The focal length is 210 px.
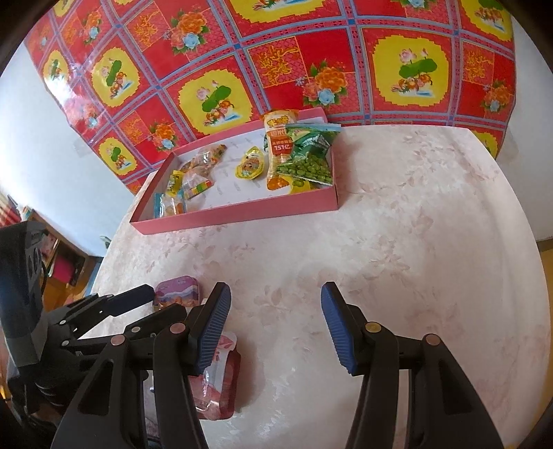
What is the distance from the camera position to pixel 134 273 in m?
0.242

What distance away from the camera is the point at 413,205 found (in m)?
0.170

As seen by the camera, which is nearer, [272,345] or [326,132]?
[272,345]

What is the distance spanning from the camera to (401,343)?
0.065 meters

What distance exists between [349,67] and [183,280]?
317 millimetres

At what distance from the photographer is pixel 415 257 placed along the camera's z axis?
0.145 m

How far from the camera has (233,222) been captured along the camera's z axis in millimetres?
227

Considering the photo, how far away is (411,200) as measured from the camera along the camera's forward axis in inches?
6.82

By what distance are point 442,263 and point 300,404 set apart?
154 millimetres

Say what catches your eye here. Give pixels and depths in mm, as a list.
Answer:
- tin (176,291): 181 mm
- pouch (221,380): 116 mm
- pale floral cloth (398,241): 158 mm

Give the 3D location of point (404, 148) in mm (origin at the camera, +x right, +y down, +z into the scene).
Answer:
(157, -102, 212)

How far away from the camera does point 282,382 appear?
0.418ft

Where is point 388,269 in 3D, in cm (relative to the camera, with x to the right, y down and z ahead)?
(8.8, 3.0, 15.0)

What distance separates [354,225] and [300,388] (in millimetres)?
142

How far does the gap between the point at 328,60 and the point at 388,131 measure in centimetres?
12.5

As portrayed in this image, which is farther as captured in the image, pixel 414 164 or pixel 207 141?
pixel 207 141

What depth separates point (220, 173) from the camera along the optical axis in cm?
29.4

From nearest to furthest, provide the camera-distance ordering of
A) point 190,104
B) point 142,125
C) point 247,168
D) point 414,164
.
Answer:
point 414,164 → point 247,168 → point 190,104 → point 142,125
